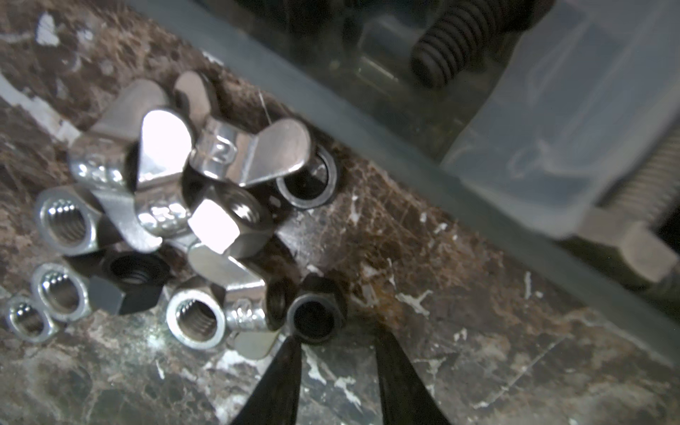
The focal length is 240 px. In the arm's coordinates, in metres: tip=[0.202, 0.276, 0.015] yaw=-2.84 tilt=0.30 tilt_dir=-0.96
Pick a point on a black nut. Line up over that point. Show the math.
Black nut: pixel (126, 287)
Spot straight below the gripper: (338, 337)
Error right in the image ≈ -0.071 m
Error up in the image ≈ 0.028 m
Image right, in the arm's axes = (cos(yaw), sin(yaw)) = (cos(-2.84), sin(-2.84)) = (-0.955, -0.297)
Image up, in the arm's axes = (-sin(yaw), cos(yaw)) = (0.297, -0.955)
Move = error right * image right + error up * image up = -0.071 * (-0.955, -0.297) + 0.028 * (0.297, -0.955) = (0.076, -0.006) m
Goal = tip + move = (0.202, 0.276) + (0.076, -0.006) = (0.278, 0.270) m
Distance to move = sqrt(0.076^2 + (-0.006)^2) = 0.076 m
Lined up already (within 0.02 m)? 0.076 >= 0.02, so no
